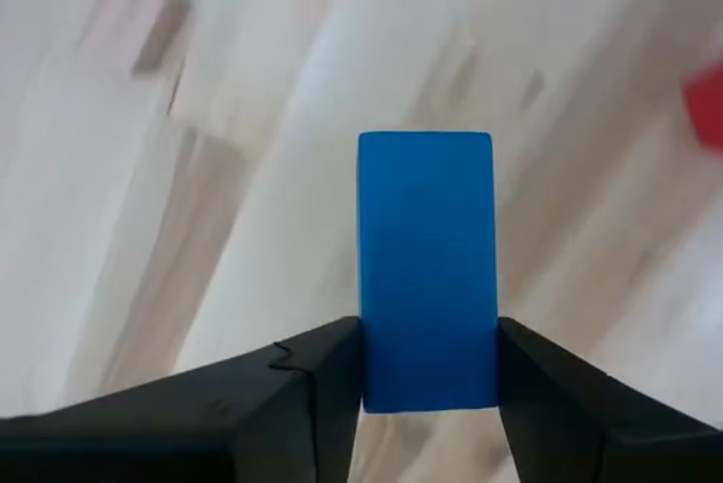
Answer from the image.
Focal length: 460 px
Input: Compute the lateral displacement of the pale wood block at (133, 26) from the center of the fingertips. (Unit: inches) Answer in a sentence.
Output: The left/right displacement of the pale wood block at (133, 26) relative to the tool tip is 4.0 inches to the left.
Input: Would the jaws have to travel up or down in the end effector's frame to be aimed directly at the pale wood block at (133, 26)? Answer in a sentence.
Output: In the gripper's own frame, the vertical direction toward the pale wood block at (133, 26) is up.
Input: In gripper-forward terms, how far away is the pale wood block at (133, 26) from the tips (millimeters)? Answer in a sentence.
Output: Measured along the approach axis, the fingertips are short of the pale wood block at (133, 26) by 87 millimeters.
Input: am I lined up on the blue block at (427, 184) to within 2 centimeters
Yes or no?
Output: no
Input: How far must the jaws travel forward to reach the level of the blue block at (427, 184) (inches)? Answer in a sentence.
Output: The gripper's remaining advance to be level with the blue block at (427, 184) is 0.3 inches.
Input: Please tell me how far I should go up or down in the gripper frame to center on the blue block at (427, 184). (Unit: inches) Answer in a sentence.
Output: In the end effector's frame, the vertical correction needed to align with the blue block at (427, 184) is 1.4 inches up.
